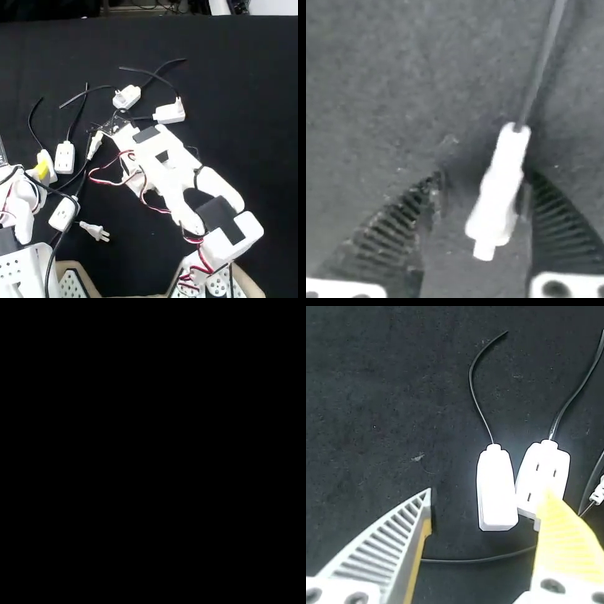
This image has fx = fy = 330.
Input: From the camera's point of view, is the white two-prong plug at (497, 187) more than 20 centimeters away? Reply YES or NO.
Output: NO
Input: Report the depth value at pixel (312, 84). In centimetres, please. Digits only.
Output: 10
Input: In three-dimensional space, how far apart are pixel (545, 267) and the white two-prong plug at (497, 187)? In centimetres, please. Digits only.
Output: 3
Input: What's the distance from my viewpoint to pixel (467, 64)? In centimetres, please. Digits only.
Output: 10
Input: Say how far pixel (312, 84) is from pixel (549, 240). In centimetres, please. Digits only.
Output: 8
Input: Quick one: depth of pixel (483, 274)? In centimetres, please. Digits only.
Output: 15
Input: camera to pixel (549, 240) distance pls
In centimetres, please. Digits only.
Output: 9
